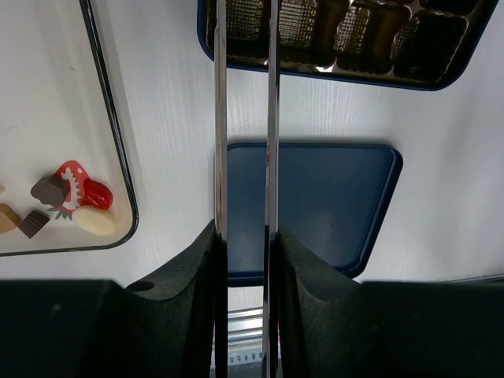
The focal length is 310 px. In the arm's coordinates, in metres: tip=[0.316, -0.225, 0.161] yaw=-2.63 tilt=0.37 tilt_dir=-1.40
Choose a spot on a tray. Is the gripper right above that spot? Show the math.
Tray: at (58, 122)
Where the gripper would land: (225, 129)
Offset right in the picture ≈ -0.136 m
Offset up in the picture ≈ 0.012 m
Picture right, in the arm's axes = (cos(yaw), sin(yaw)) = (cos(-2.63), sin(-2.63)) = (-0.872, -0.490)
Picture up, in the arm's axes = (-sin(yaw), cos(yaw)) = (0.490, -0.872)
Move = offset right × picture right + offset up × picture up = -0.136 × (-0.872, -0.490) + 0.012 × (0.490, -0.872) = (0.124, 0.056) m
New position = tip + move = (0.316, -0.225) + (0.124, 0.056) = (0.440, -0.169) m
Distance to move = √(0.124² + 0.056²) = 0.136 m
Lined up (within 0.02 m)? 0.136 ≥ 0.02, so no
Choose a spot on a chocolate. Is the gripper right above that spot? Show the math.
Chocolate: at (50, 190)
Where the gripper would land: (225, 129)
Offset right in the picture ≈ -0.155 m
Offset up in the picture ≈ -0.044 m
Picture right, in the arm's axes = (cos(yaw), sin(yaw)) = (cos(-2.63), sin(-2.63)) = (-0.872, -0.490)
Picture up, in the arm's axes = (-sin(yaw), cos(yaw)) = (0.490, -0.872)
Move = offset right × picture right + offset up × picture up = -0.155 × (-0.872, -0.490) + (-0.044) × (0.490, -0.872) = (0.114, 0.114) m
New position = tip + move = (0.316, -0.225) + (0.114, 0.114) = (0.430, -0.111) m
Distance to move = √(0.114² + 0.114²) = 0.161 m
Lined up (within 0.02 m)? 0.161 ≥ 0.02, so no
